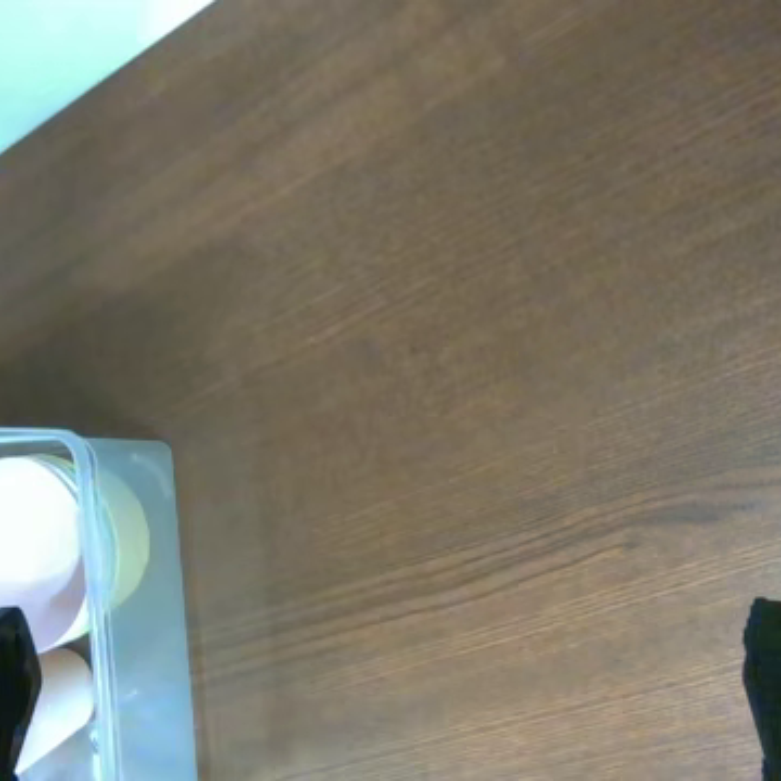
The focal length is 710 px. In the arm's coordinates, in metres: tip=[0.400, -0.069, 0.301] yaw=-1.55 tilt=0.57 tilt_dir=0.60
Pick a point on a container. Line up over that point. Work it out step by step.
Container: pixel (135, 740)
Going straight down, the gripper lands at: (562, 475)
Offset right in the image: about -0.237 m
Offset up in the image: about -0.158 m
Image right, in the arm's axes = (cos(yaw), sin(yaw)) = (cos(-1.55), sin(-1.55)) = (0.021, -1.000)
Image up, in the arm's axes = (-sin(yaw), cos(yaw)) = (1.000, 0.021)
Move = offset right * image right + offset up * image up = -0.237 * (0.021, -1.000) + (-0.158) * (1.000, 0.021) = (-0.163, 0.234) m
Goal = tip + move = (0.400, -0.069) + (-0.163, 0.234) = (0.237, 0.165) m
Distance to move = sqrt((-0.163)^2 + 0.234^2) = 0.285 m
Already lined up (within 0.02 m)? 0.285 >= 0.02, so no
